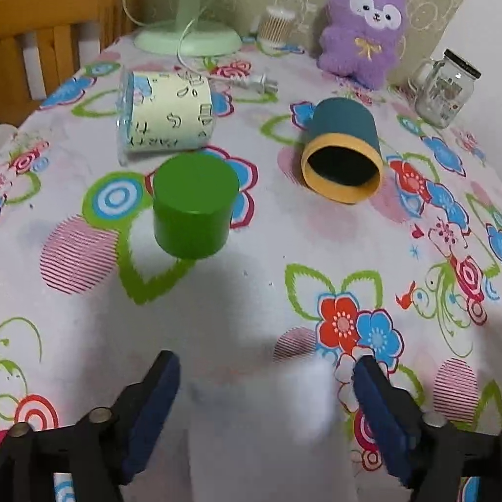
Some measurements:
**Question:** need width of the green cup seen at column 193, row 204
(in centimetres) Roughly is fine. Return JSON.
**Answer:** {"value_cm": 5}

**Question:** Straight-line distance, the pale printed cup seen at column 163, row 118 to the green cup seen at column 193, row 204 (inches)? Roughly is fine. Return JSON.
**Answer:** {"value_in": 3}

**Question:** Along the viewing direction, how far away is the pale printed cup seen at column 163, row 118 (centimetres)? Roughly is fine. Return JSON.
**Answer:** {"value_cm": 18}

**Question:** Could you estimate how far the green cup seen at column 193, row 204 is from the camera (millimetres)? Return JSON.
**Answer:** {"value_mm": 154}

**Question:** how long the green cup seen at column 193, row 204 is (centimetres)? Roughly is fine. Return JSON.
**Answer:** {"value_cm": 7}

